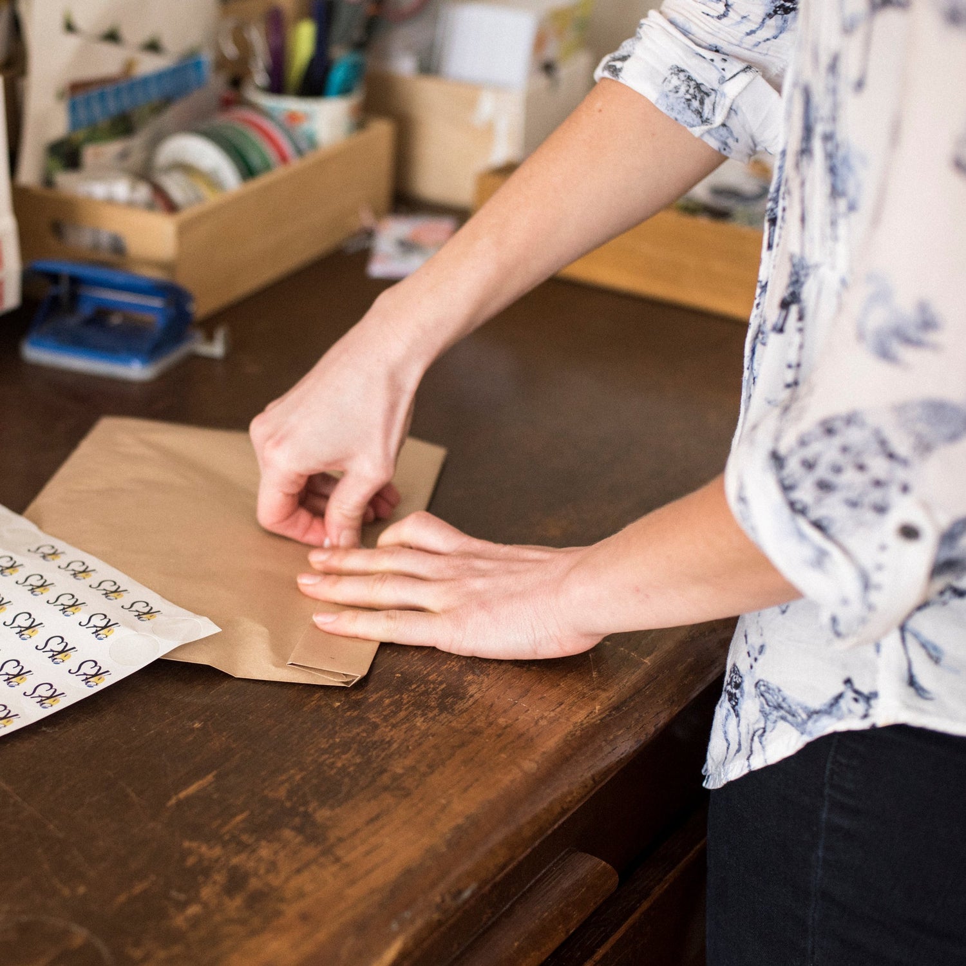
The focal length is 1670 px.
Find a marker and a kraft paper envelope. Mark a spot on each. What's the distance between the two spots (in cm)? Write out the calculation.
Marker: pixel (275, 48), depth ≈ 132.7 cm
Kraft paper envelope: pixel (210, 542), depth ≈ 94.3 cm
Gap in the image plane ≈ 37.8 cm
Depth gap = 132.7 − 94.3 = 38.4 cm
Total distance = √(gap in the image plane² + depth gap²) = √(37.8² + 38.4²) = 53.9 cm
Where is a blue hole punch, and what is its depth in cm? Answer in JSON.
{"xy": [113, 322], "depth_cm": 115.0}
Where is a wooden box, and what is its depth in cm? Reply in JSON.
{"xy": [225, 222], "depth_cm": 120.4}
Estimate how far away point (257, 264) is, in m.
1.249
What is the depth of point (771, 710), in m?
0.828
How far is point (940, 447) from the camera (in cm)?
71.5
